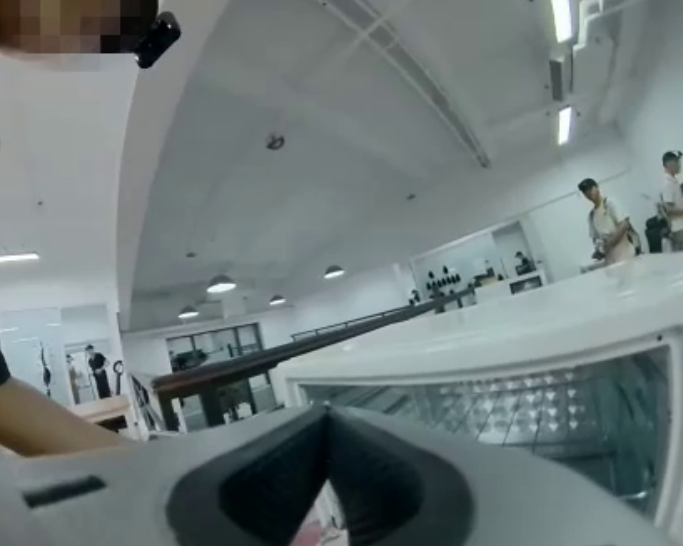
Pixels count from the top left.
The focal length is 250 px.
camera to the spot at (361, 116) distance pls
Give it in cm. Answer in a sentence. The spot at (361, 116) lies at roughly 308 cm from the camera.
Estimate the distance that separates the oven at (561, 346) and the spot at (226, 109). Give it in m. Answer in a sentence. The real-world distance between the oven at (561, 346) and the spot at (226, 109) is approximately 3.27 m.
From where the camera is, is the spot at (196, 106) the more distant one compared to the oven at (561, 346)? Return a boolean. True
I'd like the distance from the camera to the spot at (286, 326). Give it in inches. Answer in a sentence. The spot at (286, 326) lies at roughly 257 in from the camera.
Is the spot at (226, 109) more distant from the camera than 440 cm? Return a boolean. False
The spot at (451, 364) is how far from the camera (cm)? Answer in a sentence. The distance from the camera to the spot at (451, 364) is 15 cm.
